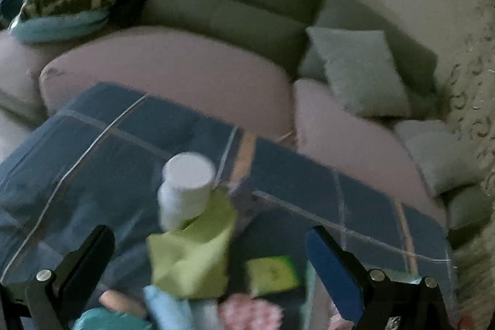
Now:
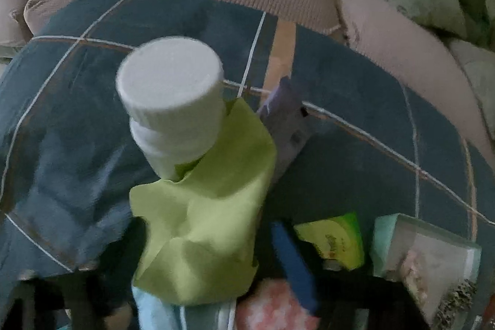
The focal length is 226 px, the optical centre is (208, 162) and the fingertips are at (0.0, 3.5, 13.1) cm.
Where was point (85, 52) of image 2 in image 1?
[112, 139]
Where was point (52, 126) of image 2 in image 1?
[89, 187]
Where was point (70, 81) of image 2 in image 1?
[104, 158]
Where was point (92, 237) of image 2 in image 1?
[119, 263]
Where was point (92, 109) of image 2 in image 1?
[119, 182]
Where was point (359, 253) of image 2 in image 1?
[294, 279]
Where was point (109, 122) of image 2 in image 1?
[132, 193]
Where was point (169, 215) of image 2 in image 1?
[173, 252]
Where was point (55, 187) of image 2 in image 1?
[88, 229]
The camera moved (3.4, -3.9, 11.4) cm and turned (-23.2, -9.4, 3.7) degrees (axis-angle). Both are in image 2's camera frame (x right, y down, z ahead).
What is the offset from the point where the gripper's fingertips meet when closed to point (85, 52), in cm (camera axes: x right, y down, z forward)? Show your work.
In image 1: (112, 139)
Lens distortion: too large to triangulate
Depth ≈ 20.6 cm
Right of the camera ≈ -14.0 cm
Down from the camera ≈ -12.5 cm
Offset = (right, down, depth) − fingertips = (-14.0, -12.5, 20.6) − (0.0, 3.5, 13.1) = (-14.0, -16.0, 7.5) cm
Between the fingers? no
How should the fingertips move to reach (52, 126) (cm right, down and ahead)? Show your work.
In image 1: (89, 187)
Lens distortion: too large to triangulate
Depth ≈ 17.6 cm
Right of the camera ≈ -14.9 cm
Down from the camera ≈ -3.4 cm
Offset = (right, down, depth) − fingertips = (-14.9, -3.4, 17.6) − (0.0, 3.5, 13.1) = (-14.9, -6.9, 4.5) cm
Between the fingers? no
